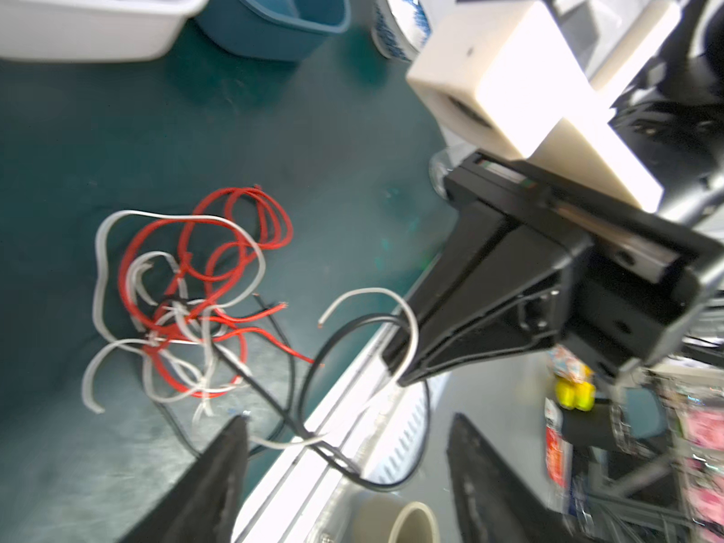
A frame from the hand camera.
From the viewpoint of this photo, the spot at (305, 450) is 26 cm away.
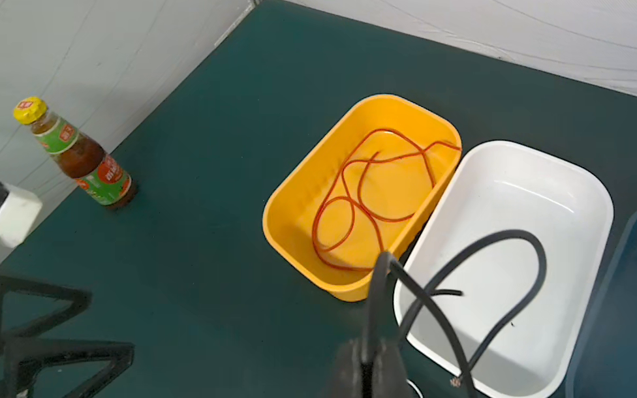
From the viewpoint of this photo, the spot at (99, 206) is 71 cm away.
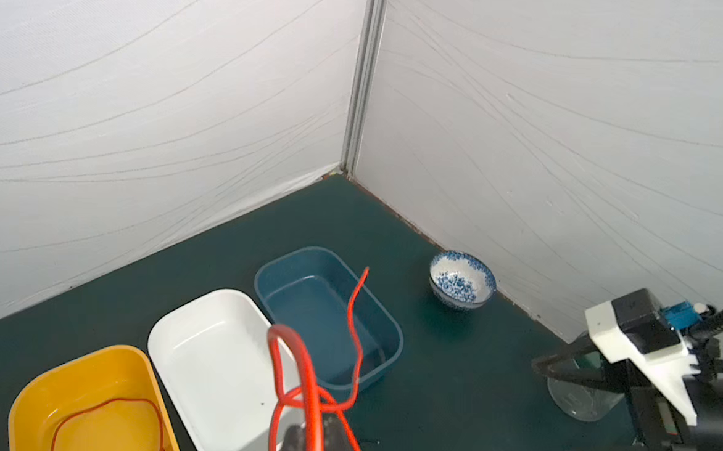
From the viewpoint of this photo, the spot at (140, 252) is 75 cm away.
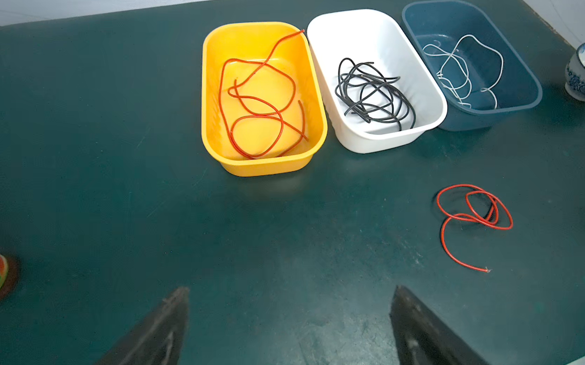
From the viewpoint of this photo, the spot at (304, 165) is 34 cm away.
